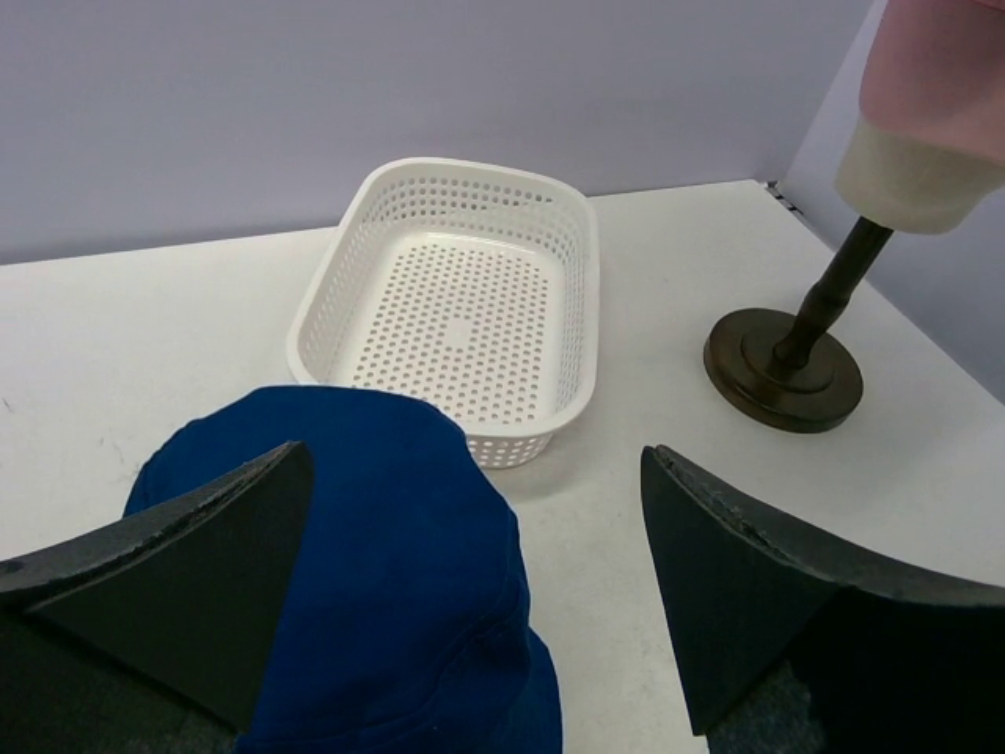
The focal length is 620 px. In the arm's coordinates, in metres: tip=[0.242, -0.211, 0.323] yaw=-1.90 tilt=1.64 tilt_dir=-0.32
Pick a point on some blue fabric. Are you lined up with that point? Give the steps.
Blue fabric: at (405, 651)
Spot straight below the gripper: (454, 595)
Gap right in the picture ≈ -0.015 m
Gap up in the picture ≈ -0.019 m
Picture right, in the arm's axes = (cos(yaw), sin(yaw)) = (cos(-1.90), sin(-1.90)) = (-0.323, -0.946)
Picture up, in the arm's axes = (-sin(yaw), cos(yaw)) = (0.946, -0.323)
Move = gap right × picture right + gap up × picture up = -0.015 × (-0.323, -0.946) + (-0.019) × (0.946, -0.323) = (-0.013, 0.020) m
New position = tip + move = (0.242, -0.211) + (-0.013, 0.020) = (0.229, -0.191) m
Distance to move = √((-0.013)² + 0.020²) = 0.024 m
Lined up (within 0.02 m)? 0.024 ≥ 0.02, so no
